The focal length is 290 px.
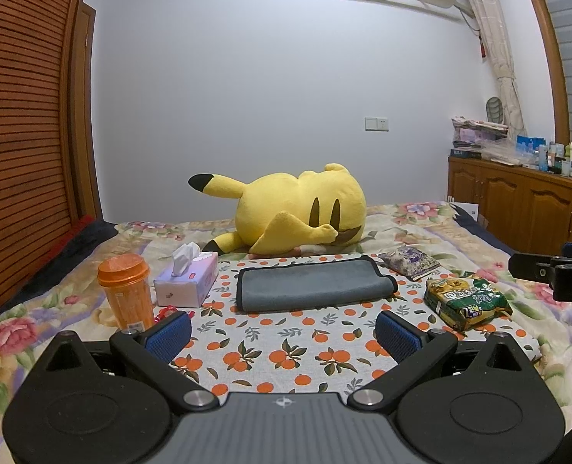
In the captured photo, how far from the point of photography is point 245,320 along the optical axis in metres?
0.47

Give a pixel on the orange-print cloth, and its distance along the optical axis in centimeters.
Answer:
(282, 350), 38.8 centimeters

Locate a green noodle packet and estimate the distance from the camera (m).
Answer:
(465, 302), 0.405 m

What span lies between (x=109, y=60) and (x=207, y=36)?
2.473 ft

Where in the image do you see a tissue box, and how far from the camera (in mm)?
[189,282], 495 mm

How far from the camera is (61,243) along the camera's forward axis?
705mm

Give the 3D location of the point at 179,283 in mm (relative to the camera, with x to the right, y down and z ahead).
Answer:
(-195, 93, 495)

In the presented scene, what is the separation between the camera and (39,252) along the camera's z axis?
0.62 meters

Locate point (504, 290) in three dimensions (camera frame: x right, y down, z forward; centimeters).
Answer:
(51.7, 13.1, 52.3)

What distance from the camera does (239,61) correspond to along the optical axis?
1.62m

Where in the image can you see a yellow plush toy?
(298,215)

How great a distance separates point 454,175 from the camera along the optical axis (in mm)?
1831

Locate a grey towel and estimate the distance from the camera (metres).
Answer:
(313, 287), 0.547 metres

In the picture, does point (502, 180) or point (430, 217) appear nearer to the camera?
point (430, 217)

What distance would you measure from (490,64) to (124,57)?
8.840 feet

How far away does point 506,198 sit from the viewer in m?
1.28

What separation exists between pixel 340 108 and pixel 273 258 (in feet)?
4.61

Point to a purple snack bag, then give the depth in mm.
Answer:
(410, 261), 610 mm

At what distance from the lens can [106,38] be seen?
4.729 ft

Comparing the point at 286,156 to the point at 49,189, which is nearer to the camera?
the point at 49,189

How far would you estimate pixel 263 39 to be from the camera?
1.58m

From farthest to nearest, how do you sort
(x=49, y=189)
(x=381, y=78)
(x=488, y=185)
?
(x=381, y=78), (x=488, y=185), (x=49, y=189)

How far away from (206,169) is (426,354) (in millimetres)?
1875
